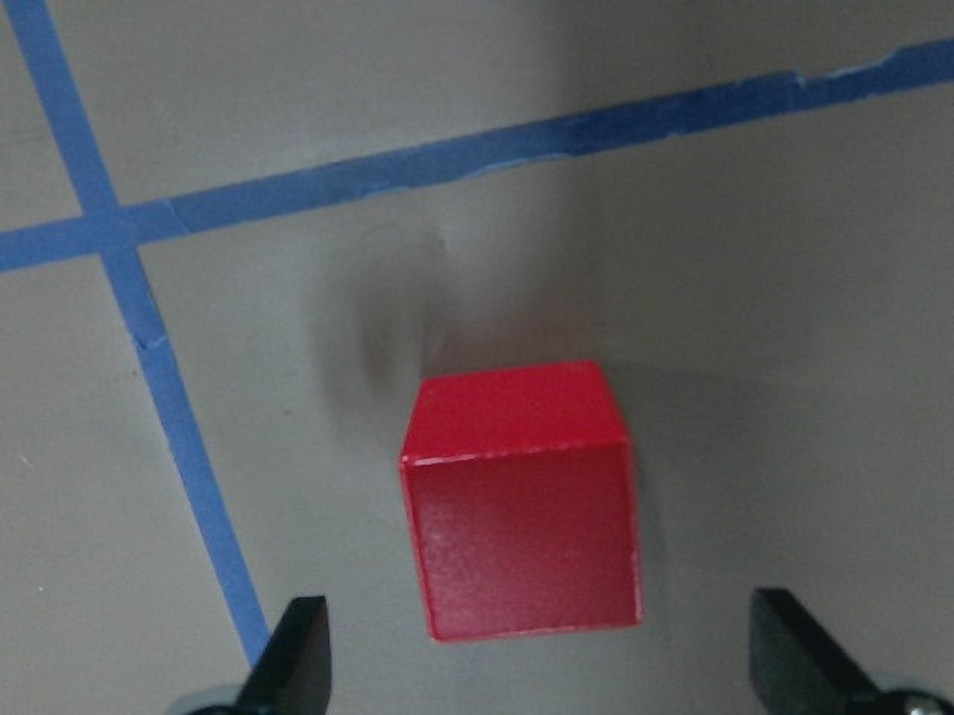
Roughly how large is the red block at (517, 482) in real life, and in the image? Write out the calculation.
True size ≈ 6.5 cm
Edge pixels: (508, 369), (531, 632)
Size in the image = √((531 − 508)² + (632 − 369)²) = 264 px
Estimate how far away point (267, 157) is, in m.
0.173
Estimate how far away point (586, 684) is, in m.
0.224
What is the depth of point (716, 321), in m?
0.185
